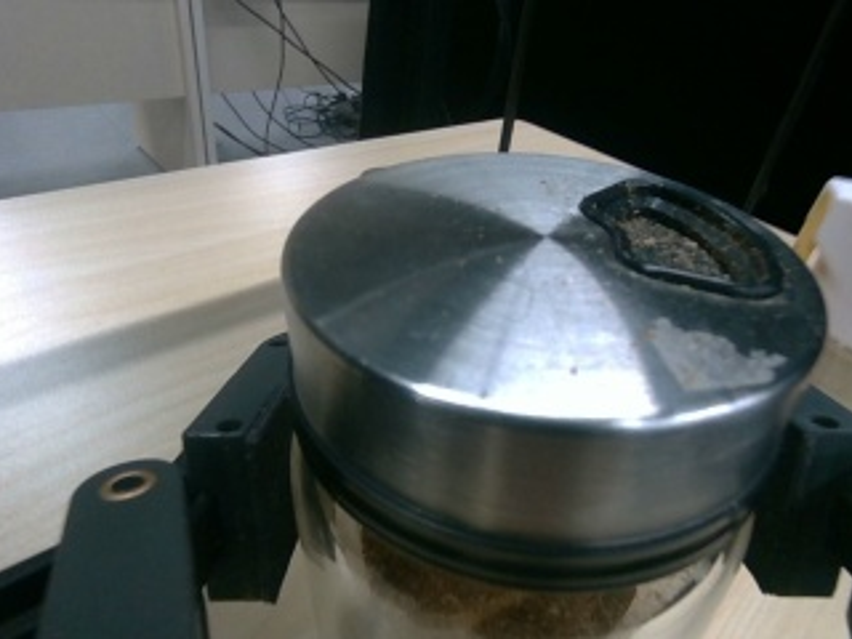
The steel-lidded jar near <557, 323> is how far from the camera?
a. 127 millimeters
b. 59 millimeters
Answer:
b. 59 millimeters
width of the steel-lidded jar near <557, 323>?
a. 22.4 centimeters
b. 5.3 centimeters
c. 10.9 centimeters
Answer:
b. 5.3 centimeters
